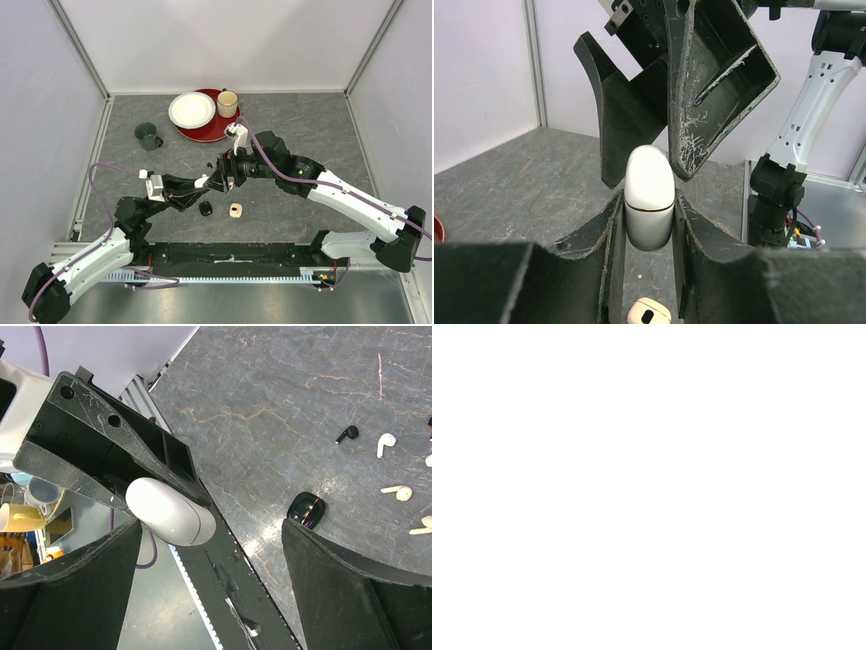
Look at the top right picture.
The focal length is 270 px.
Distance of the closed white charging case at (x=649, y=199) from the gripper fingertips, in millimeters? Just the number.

39

